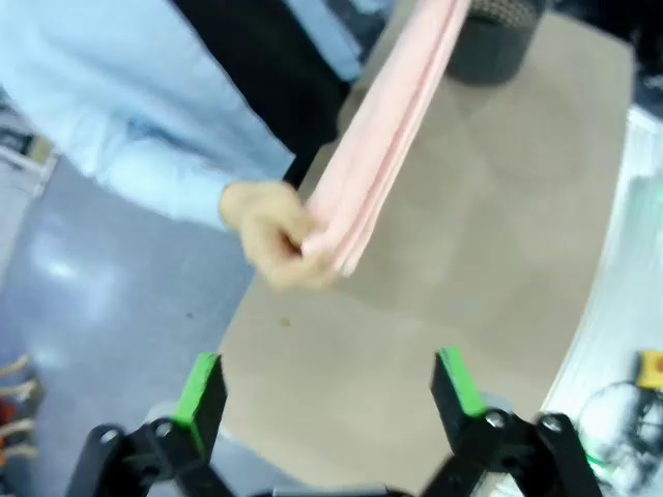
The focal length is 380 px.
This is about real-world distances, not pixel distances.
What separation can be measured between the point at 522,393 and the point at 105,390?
6.864 ft

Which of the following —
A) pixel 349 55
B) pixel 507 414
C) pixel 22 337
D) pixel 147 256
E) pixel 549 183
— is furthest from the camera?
pixel 22 337

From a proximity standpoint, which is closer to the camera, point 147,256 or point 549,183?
point 549,183

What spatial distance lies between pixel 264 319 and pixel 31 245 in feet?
8.736

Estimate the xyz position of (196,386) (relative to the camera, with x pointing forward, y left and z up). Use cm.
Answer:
(11.7, 4.6, -4.5)

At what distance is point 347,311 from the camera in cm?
66.8

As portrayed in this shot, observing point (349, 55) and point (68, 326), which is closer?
point (349, 55)

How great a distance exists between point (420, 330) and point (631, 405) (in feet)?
1.856

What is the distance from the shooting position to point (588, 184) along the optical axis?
0.599 meters

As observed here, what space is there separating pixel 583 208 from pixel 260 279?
25.20 inches

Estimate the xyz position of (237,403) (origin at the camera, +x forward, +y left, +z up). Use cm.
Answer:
(68.0, 18.2, -29.1)

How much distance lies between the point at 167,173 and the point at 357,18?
1328 mm

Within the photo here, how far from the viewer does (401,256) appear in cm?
66.4

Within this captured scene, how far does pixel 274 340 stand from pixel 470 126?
0.565 meters

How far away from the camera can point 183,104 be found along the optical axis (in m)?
0.485

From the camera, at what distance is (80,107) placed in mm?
417

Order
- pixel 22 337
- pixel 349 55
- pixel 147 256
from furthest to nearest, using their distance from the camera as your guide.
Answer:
pixel 22 337 > pixel 147 256 > pixel 349 55

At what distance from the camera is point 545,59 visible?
667 millimetres

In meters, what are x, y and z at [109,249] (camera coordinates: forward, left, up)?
(1.972, 1.319, 0.032)

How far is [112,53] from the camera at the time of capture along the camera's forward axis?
373 mm

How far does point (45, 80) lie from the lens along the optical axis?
35.7cm

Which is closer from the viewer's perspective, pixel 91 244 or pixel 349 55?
pixel 349 55

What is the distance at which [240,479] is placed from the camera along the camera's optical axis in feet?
4.876
